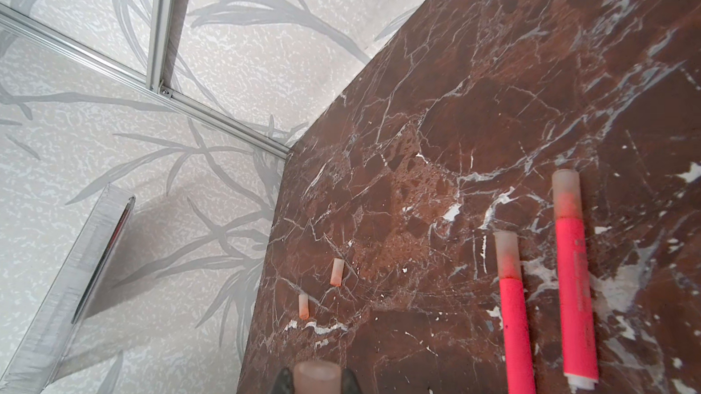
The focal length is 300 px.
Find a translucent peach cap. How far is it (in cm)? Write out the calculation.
Location: (564, 179)
Opposite edges: (565, 169), (568, 217)
Span in the image = sqrt((568 - 565)^2 + (217 - 169)^2) = 48 px
True span ≈ 3.4 cm
Depth = focal length * true span / span in the image = 300 * 3.4 / 48 = 21.2 cm
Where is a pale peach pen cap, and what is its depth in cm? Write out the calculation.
Location: (505, 239)
Opposite edges: (505, 231), (510, 278)
Span in the image = sqrt((510 - 505)^2 + (278 - 231)^2) = 47 px
True span ≈ 3.5 cm
Depth = focal length * true span / span in the image = 300 * 3.5 / 47 = 22.3 cm
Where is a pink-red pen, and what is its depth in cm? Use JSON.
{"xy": [514, 315], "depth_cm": 21.5}
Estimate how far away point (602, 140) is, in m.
0.213
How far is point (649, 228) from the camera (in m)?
0.179
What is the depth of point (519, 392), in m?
0.198
